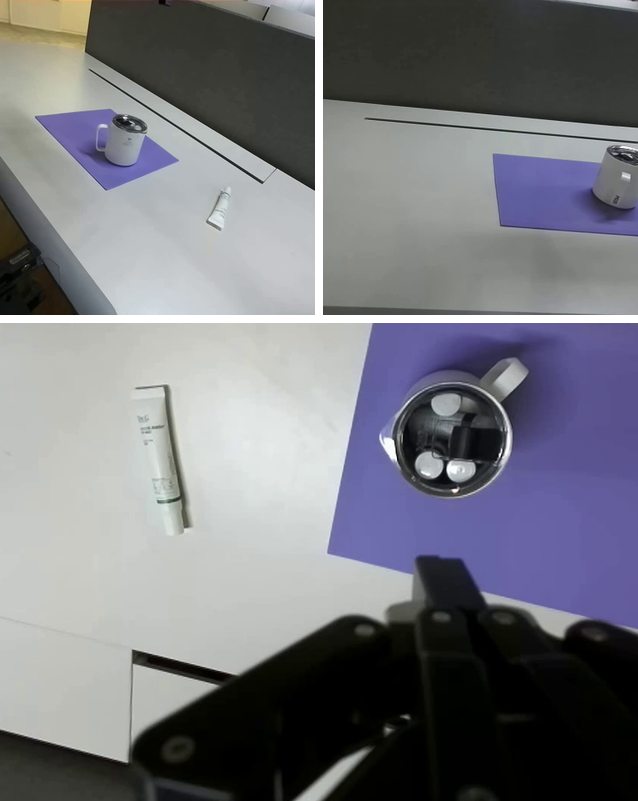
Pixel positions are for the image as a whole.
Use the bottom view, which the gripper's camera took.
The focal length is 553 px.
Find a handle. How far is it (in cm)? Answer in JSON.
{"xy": [506, 378], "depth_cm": 38.9}
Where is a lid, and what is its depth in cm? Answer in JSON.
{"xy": [453, 438], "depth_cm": 39.9}
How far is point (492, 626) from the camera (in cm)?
12.5
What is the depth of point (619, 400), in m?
0.459
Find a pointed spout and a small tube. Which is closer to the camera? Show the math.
Pointed spout: at (389, 438), depth ~ 40.0 cm
Small tube: at (160, 454), depth ~ 52.6 cm
Comparison: 40.0 < 52.6
Answer: pointed spout
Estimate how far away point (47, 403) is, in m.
0.543
